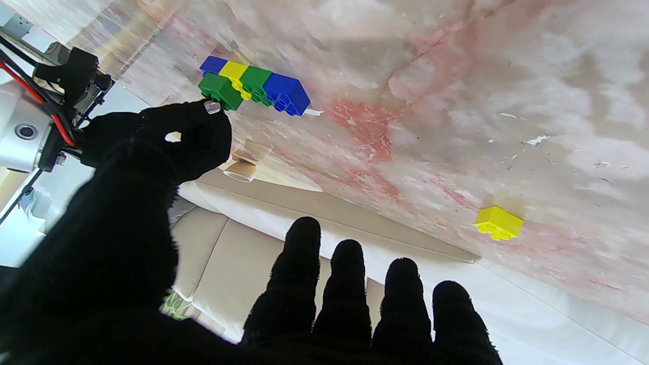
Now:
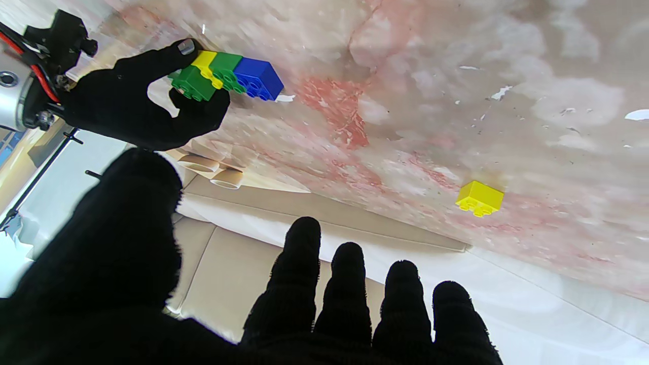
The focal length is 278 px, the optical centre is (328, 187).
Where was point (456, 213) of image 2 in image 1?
[471, 229]
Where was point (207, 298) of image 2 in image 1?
[218, 288]
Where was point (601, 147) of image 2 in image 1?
[630, 197]
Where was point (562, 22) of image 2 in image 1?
[611, 92]
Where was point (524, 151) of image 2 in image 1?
[551, 190]
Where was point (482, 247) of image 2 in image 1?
[492, 260]
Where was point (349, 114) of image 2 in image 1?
[377, 134]
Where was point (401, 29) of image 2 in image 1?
[445, 74]
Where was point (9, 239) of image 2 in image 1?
[22, 212]
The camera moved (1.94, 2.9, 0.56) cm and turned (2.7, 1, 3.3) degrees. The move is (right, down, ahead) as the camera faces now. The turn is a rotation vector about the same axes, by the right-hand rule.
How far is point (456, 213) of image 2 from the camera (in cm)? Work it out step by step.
In image 1: (471, 229)
Lens distortion: small
Without the rotation = (471, 229) rotated by (-2.7, -1, -3.3) degrees = (469, 234)
Shift in y = 234 - 213 = 21 px
Pixels from centre = 234 - 187 = 47 px
Depth = (focal length * move down - pixels from centre * move ahead) / shift = (278 * 2.9 - 47 * 0.56) / 21 = (806.2 - 26.32) / 21 = 779.88 / 21 = 37.1 cm
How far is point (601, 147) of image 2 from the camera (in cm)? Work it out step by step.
In image 1: (630, 197)
Lens distortion: too large to triangulate
Estimated depth ≈ 17.0 cm
